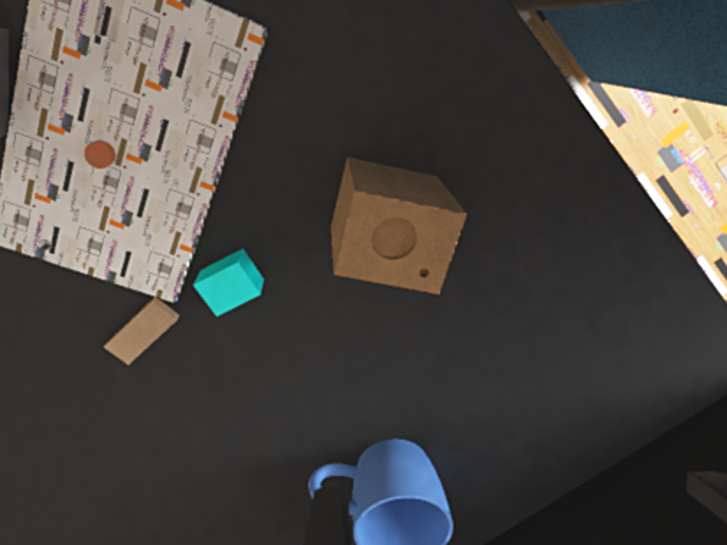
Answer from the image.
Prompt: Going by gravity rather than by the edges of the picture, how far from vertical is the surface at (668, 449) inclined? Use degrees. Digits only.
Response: 0

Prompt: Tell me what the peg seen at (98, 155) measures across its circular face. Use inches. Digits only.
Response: 0.7

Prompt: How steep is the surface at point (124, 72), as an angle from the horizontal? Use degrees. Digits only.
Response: 0

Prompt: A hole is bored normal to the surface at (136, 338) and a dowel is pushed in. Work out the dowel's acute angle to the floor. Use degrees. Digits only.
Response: 90

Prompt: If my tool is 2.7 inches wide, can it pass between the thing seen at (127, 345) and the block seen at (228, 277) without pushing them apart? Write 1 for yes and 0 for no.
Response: 0

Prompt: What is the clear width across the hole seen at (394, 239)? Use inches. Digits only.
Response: 1.1

